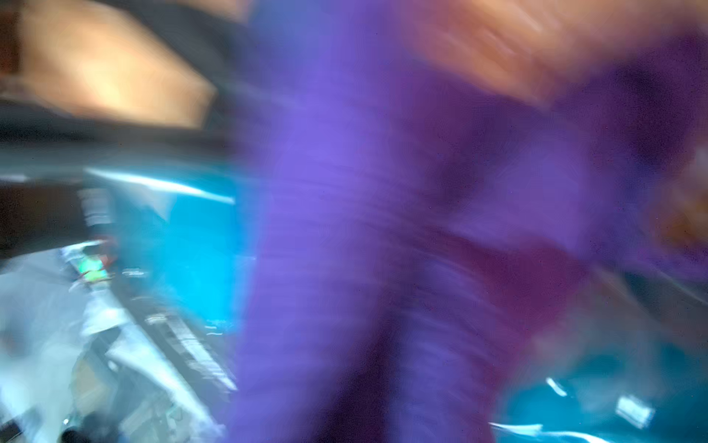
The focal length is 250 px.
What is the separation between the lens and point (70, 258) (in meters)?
0.267

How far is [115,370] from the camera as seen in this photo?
0.290 m

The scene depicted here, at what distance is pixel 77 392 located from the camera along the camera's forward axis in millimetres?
325

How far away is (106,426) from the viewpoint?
1.034 ft

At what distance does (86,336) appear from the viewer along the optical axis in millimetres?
297

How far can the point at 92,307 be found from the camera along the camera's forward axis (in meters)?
0.278
